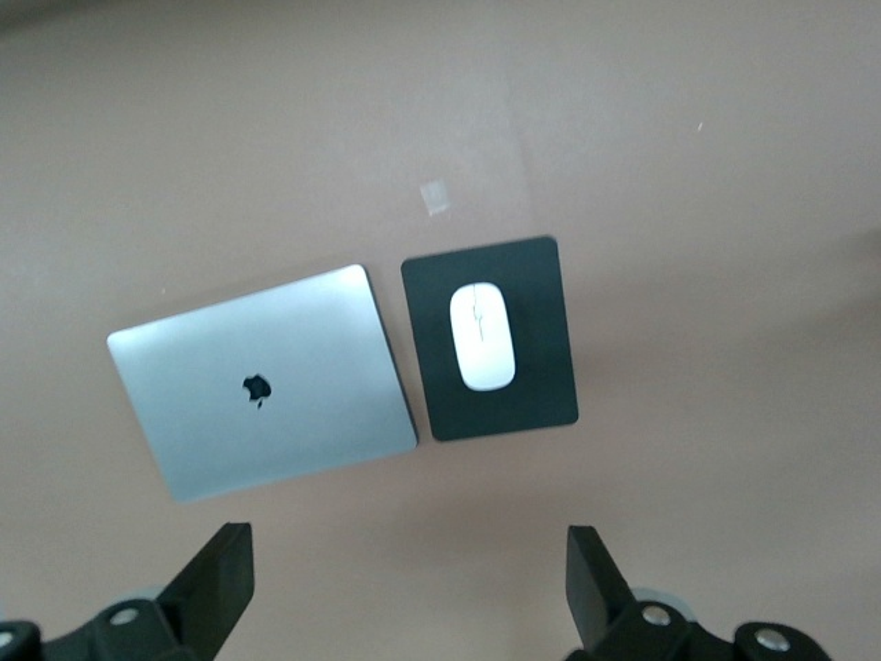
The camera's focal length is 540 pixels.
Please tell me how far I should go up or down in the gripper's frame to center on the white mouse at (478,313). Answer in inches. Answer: It's 2.0 inches up.
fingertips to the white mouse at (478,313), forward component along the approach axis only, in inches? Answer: 16.0 inches in the pointing direction.
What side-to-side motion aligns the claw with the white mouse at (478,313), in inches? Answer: About 1.8 inches to the right.
